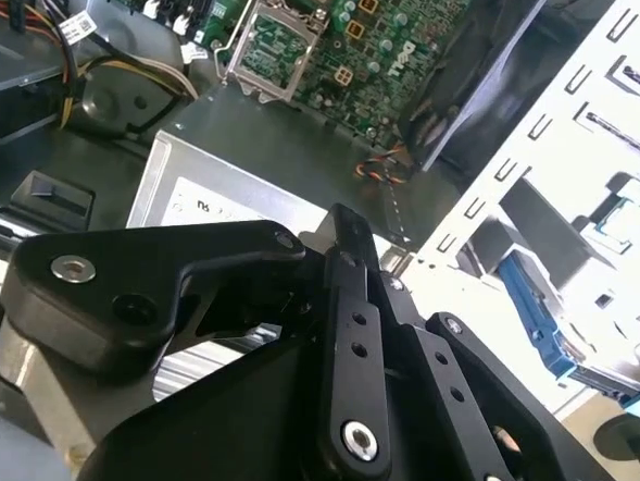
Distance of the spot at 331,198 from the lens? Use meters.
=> 0.238 meters.
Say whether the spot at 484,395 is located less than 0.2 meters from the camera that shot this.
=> Yes.
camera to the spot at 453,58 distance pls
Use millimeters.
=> 244 millimeters.
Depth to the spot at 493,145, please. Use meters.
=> 0.192 meters.
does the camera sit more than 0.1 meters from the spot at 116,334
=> No.
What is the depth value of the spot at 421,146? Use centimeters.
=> 22.3 centimeters.
